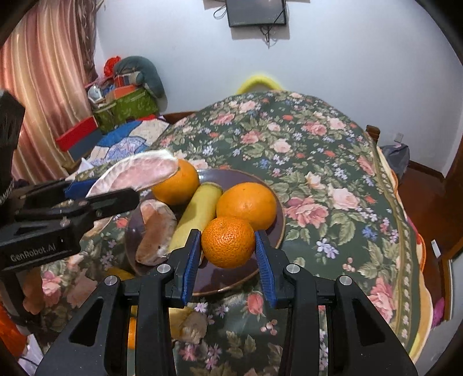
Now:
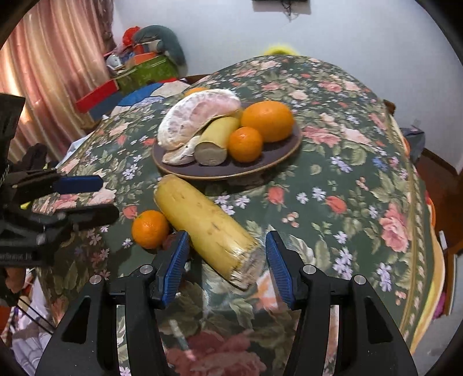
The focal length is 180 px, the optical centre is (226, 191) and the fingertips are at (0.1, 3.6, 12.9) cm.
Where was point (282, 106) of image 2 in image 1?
[263, 193]
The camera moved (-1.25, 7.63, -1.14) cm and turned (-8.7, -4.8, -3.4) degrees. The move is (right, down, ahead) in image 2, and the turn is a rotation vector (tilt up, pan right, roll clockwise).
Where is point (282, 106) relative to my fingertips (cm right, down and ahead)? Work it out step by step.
Same point in image 1: (263, 193)
Lens distortion: too large to triangulate
Depth ~ 17.8 cm
Right of the camera ~ 6.3 cm
Down from the camera ~ -9.6 cm
From the fingertips = (right, down, depth) - fingertips = (6.3, -9.6, 17.8) - (0.1, 3.6, 12.9) = (6.2, -13.2, 4.9) cm
Between the fingers? no
